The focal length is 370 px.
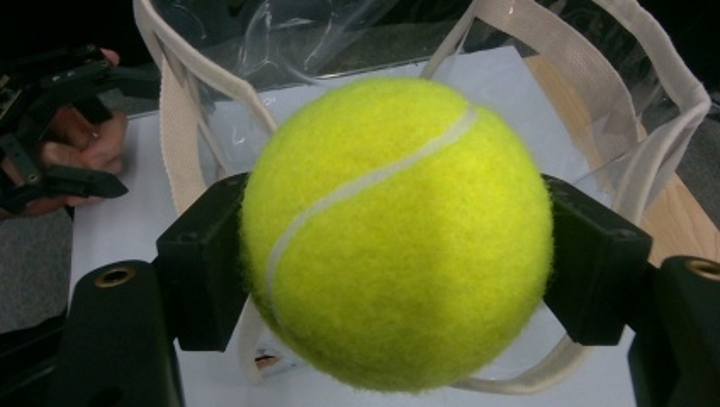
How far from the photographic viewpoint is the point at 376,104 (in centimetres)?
7.5

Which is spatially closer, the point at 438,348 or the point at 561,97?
the point at 438,348

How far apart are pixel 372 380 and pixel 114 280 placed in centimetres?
5.5

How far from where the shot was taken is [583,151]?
37.3cm

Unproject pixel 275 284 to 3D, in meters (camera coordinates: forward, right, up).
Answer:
(0.074, -0.017, -0.016)

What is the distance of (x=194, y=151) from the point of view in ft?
0.655

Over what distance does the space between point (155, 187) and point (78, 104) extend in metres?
0.096

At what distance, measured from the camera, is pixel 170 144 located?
0.617ft

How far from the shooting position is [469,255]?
2.63 inches

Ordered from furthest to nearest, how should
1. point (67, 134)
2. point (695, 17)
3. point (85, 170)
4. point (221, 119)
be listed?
point (695, 17) → point (221, 119) → point (67, 134) → point (85, 170)

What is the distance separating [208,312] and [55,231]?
50.95 inches

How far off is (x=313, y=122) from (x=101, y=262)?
34.0cm

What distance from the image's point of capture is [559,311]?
0.088m

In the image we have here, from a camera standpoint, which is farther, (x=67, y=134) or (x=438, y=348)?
(x=67, y=134)

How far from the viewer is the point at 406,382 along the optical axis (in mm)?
74

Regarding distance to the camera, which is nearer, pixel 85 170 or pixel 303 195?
pixel 303 195

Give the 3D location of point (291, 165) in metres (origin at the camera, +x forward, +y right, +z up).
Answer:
(0.074, -0.013, 0.008)

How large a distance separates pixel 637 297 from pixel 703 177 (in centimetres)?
139.5

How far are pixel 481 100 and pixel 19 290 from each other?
1245 mm

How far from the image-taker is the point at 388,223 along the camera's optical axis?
0.066 metres

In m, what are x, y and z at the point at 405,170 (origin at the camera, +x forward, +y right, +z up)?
(0.067, 0.008, 0.006)

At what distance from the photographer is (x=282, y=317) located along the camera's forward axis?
0.076 meters

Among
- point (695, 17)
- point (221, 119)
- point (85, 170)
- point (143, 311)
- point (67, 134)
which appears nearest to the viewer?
point (143, 311)
